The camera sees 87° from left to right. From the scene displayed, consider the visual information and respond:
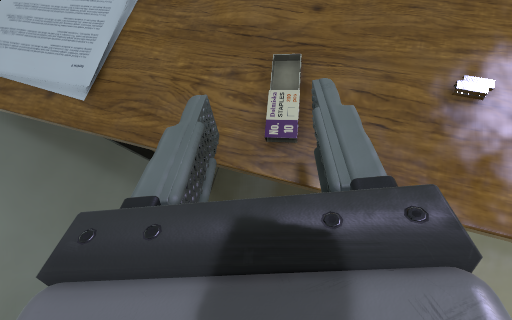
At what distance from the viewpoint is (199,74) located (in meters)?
0.310

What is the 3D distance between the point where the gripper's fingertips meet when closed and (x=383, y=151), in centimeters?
15.4

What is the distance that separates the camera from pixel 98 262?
6.3 cm

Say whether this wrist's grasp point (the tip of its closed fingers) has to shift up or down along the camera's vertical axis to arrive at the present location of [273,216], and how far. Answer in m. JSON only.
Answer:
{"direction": "down", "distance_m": 0.041}

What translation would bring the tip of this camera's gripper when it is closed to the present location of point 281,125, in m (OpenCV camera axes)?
(0.021, -0.005, 0.111)

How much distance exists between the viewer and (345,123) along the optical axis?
0.104m

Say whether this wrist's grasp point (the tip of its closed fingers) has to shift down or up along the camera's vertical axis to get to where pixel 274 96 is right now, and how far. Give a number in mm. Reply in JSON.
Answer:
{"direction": "up", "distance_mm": 36}

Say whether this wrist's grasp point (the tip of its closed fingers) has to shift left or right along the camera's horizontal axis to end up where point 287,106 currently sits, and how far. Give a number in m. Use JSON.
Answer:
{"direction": "right", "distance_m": 0.028}

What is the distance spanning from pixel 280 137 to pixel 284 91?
0.161 feet

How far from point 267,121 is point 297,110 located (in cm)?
3.1

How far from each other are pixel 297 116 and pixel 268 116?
0.093 feet

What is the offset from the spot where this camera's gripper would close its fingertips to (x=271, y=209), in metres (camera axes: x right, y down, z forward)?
(0.000, 0.040, -0.085)

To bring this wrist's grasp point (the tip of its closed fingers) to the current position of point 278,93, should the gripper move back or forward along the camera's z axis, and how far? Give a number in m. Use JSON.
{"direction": "forward", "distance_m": 0.121}

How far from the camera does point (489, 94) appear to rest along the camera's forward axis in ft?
0.820

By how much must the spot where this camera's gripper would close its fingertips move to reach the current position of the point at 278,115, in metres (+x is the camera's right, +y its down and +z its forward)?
(0.019, -0.016, 0.114)

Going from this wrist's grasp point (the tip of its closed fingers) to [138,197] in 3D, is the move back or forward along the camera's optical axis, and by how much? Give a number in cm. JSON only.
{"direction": "back", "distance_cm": 6.2}

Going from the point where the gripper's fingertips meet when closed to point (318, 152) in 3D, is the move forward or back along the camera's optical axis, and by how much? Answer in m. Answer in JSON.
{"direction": "back", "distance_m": 0.022}

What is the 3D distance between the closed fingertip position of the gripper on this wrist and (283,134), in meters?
0.110

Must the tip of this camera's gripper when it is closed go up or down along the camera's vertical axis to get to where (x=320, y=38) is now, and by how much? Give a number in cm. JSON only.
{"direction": "up", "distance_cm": 10.5}

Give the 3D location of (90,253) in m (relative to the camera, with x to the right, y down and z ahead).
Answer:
(-0.040, 0.022, 0.065)
